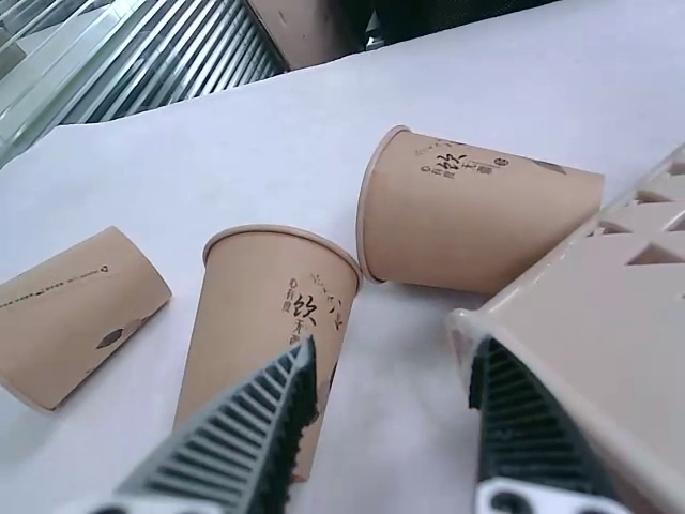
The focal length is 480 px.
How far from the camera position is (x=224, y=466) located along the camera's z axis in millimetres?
88

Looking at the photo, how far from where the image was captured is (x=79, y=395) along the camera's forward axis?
0.283 metres

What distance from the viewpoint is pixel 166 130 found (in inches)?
19.87

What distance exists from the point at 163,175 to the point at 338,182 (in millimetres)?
191

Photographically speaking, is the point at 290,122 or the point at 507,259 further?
the point at 290,122

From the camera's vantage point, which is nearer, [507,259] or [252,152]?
[507,259]

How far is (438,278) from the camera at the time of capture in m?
0.208

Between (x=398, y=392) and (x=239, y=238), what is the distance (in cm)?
9.7

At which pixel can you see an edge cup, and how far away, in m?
(76, 311), 0.246 m

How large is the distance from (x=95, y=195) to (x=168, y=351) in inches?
9.80

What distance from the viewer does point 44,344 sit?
0.237 m

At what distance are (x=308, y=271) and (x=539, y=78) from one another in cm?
26.0

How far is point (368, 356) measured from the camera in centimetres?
23.2

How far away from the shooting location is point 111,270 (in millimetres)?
261

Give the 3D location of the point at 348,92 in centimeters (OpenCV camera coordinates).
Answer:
(0.4, -14.7, 42.8)

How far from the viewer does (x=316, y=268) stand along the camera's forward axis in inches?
7.31

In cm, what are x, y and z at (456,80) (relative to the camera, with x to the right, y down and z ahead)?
(8.9, -14.1, 38.3)
